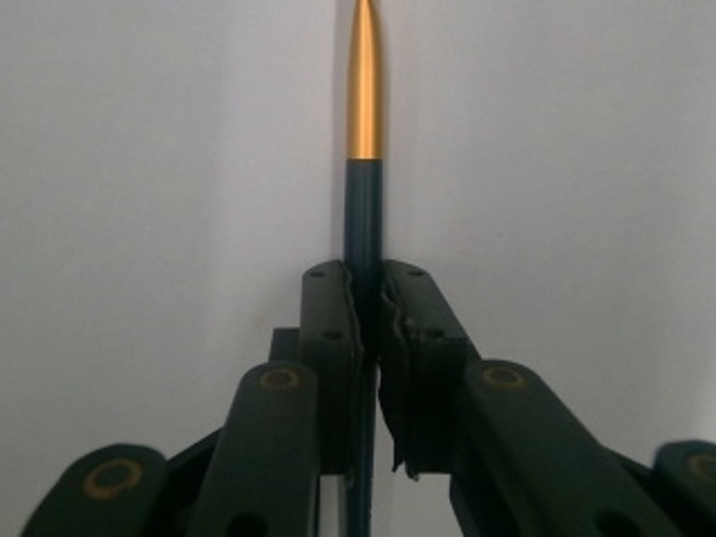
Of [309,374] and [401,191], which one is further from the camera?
[401,191]

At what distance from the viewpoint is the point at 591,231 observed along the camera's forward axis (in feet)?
0.36

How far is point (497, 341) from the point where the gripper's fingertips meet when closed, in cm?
3.3

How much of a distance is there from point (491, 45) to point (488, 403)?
7.6 centimetres

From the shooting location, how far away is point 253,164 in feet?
0.34

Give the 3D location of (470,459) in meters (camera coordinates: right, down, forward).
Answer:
(0.016, 0.027, 0.069)

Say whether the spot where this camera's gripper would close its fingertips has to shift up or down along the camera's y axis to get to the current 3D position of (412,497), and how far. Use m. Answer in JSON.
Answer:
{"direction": "down", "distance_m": 0.044}

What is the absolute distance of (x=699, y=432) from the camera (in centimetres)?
12.1

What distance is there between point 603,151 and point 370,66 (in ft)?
0.18

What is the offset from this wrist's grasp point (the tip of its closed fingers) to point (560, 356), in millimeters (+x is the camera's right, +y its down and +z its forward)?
(46, 14, 3)

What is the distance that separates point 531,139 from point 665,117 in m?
0.03

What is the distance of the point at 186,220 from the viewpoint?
0.344ft

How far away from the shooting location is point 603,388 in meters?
0.12

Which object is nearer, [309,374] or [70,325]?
[309,374]

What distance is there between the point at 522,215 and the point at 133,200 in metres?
0.09

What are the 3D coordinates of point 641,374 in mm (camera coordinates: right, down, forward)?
(65, 25, 117)

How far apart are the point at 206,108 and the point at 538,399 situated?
0.08m

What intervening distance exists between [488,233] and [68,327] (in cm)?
9.8

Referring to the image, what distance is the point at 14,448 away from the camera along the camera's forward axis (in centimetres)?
11.2

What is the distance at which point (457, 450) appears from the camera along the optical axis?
74 millimetres

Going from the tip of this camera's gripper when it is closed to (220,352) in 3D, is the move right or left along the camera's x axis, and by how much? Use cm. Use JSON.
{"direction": "left", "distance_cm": 3.2}

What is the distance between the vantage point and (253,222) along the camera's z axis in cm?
10.6

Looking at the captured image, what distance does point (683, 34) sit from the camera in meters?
0.10

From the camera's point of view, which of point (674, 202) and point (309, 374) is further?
point (674, 202)

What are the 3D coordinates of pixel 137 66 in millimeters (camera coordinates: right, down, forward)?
(-46, -43, 98)
